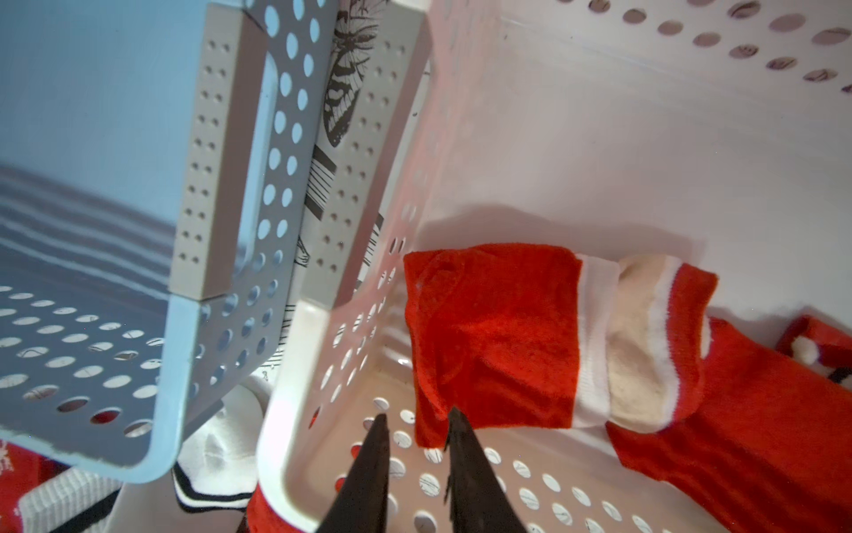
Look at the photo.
Would a 20 cm advance of the TCP along its approach vector fall short of the white basket @ <608, 139>? Reply YES or NO.
Answer: NO
What's the move from fingertips to the plain red soft fabric sock @ <492, 296>, per gripper axis? A rough figure will do. Reply in plain English.
Answer: 3 cm to the right, 2 cm up and 5 cm forward, relative to the hand.
Up or down, and how much, to bring the fingers in line with the white basket @ <608, 139> in the wrist camera picture? A rough figure will do. Tell me briefly.
Answer: A correction of 7 cm up.
How far should you strafe to line up with the white basket @ <608, 139>? A rough figure will do. Tell me briefly.
Answer: Looks like 9 cm to the right.
